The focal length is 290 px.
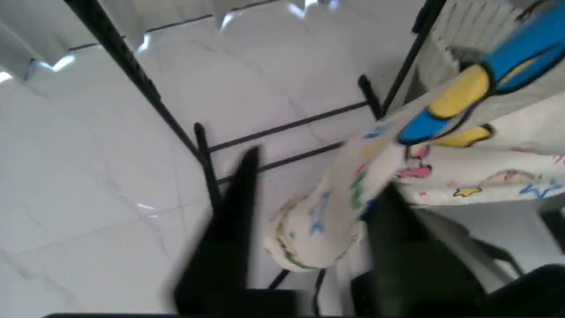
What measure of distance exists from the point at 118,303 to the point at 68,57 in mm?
1094

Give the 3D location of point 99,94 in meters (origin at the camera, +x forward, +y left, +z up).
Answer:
(1.233, 0.792, 0.288)

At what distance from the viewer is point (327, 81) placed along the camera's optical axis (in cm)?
125.3

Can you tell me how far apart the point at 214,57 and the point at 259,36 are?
9.36 inches

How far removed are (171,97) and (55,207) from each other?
60.3cm

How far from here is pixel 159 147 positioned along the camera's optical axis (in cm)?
114.1

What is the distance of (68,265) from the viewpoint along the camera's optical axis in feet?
3.186

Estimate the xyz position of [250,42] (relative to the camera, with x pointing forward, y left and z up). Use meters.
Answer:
(1.342, 0.148, 0.551)

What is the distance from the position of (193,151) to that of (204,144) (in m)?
0.194

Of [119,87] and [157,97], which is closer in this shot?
[157,97]

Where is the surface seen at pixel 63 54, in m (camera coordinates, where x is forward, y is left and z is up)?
(1.276, 0.986, 0.478)

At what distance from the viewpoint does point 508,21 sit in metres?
0.807

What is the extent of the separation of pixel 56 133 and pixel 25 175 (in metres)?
0.192

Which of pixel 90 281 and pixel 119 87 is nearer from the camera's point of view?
pixel 90 281

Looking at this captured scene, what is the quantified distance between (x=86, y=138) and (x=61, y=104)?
0.725ft

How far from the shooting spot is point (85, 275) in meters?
0.960

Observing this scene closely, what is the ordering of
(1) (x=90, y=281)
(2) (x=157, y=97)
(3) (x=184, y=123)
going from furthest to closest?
1. (3) (x=184, y=123)
2. (1) (x=90, y=281)
3. (2) (x=157, y=97)

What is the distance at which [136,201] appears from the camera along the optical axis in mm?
1058

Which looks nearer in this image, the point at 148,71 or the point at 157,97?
the point at 157,97

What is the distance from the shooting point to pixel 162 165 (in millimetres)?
1111

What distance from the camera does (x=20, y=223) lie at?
1026mm

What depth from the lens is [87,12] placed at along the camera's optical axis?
450mm

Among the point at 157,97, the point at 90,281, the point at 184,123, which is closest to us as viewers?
the point at 157,97
